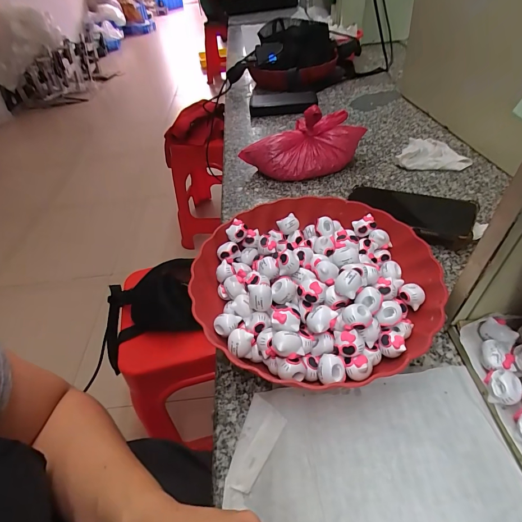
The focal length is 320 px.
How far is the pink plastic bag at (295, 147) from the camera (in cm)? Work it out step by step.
Edge pixels: (259, 172), (348, 115)
True span ~ 17.5 cm
Span in pixels = sqrt((348 - 259)**2 + (172 - 115)**2) = 106 px
Distance = focal length * true span / span in pixels = 320 * 17.5 / 106 = 52.8 cm
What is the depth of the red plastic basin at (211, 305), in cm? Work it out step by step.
Edge pixels: (189, 292), (447, 292)
True span ~ 27.3 cm
Span in pixels = 447 - 189 = 258 px
Distance = focal length * true span / span in pixels = 320 * 27.3 / 258 = 33.9 cm
